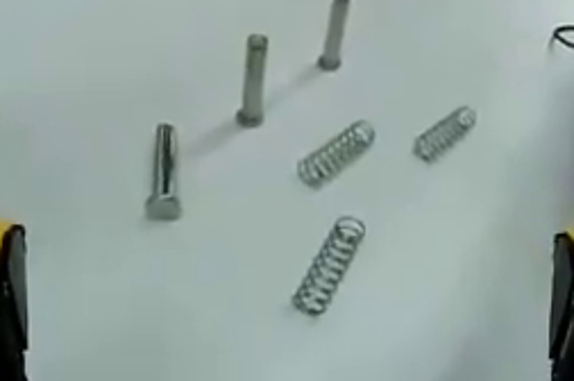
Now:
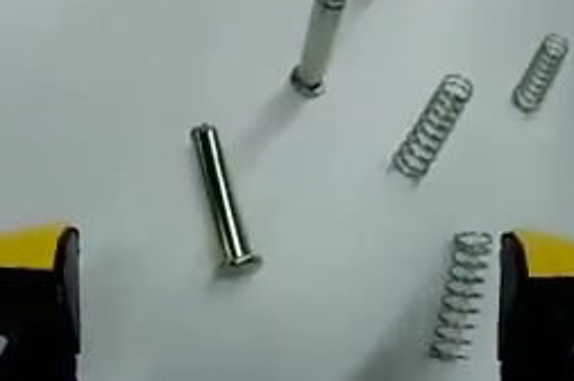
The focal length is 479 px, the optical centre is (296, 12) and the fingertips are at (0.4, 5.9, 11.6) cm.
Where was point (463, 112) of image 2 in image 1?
[364, 152]
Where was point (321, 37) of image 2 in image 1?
[253, 76]
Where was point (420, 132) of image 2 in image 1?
[324, 154]
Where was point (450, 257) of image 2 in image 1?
[329, 241]
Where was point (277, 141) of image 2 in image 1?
[216, 154]
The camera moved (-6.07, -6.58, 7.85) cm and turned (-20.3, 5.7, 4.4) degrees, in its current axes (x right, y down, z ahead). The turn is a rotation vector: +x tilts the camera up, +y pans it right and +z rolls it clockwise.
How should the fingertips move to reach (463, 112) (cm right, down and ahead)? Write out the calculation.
In image 1: (364, 152)
Lens distortion: small
Corrected for the turn = (364, 152) rotated by (20.3, -5.7, -4.4) degrees = (318, -26)
Parallax in x = 318 - 463 = -145 px
Pixels from centre = 318 - 296 = 22 px
Depth = (focal length × move right - pixels from centre × move ahead) / parallax = (479 × (-6.07) - 22 × 7.85) / (-145) = (-2907.53 - 172.7) / (-145) = -3080.23 / (-145) = 21.2 cm
Right of the camera ≈ 7.9 cm
Down from the camera ≈ 4.7 cm
From the fingertips = (right, down, depth) - fingertips = (7.9, 4.7, 21.2) - (0.4, 5.9, 11.6) = (7.5, -1.2, 9.6) cm
Would closing now pinch that exact spot? no
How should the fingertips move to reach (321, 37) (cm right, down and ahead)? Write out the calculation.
In image 1: (253, 76)
Lens distortion: small
Corrected for the turn = (253, 76) rotated by (20.3, -5.7, -4.4) degrees = (201, -91)
Parallax in y = -91 - 37 = -128 px
Pixels from centre = -91 - 12 = -103 px
Depth = (focal length × move down - pixels from centre × move ahead) / parallax = (479 × (-6.58) - (-103) × 7.85) / (-128) = (-3151.82 - (-808.55)) / (-128) = -2343.27 / (-128) = 18.3 cm
Right of the camera = (x - centre x) × depth / focal length = (321 - 296) × 18.3 / 479 = 1.0 cm
Down from the camera = (y - centre y) × depth / focal length = (37 - 12) × 18.3 / 479 = 1.0 cm
From the fingertips = (right, down, depth) - fingertips = (1.0, 1.0, 18.3) - (0.4, 5.9, 11.6) = (0.6, -4.9, 6.7) cm
Would closing now pinch that exact spot? no
